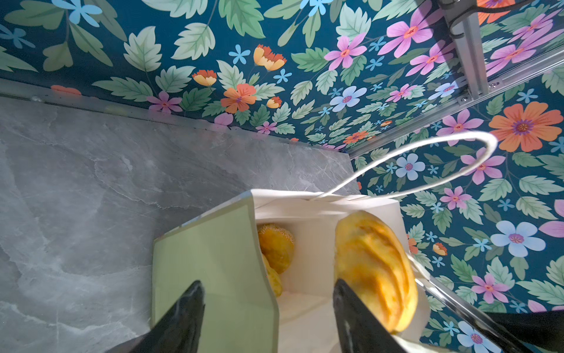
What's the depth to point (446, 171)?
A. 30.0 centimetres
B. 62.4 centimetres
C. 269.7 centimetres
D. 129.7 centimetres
B
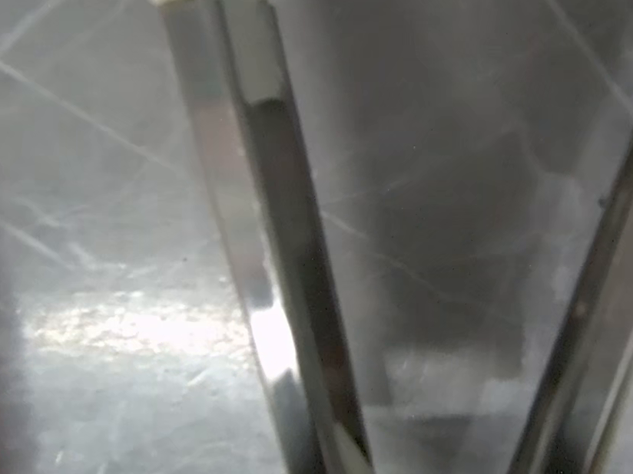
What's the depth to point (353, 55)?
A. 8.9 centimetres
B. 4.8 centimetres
A
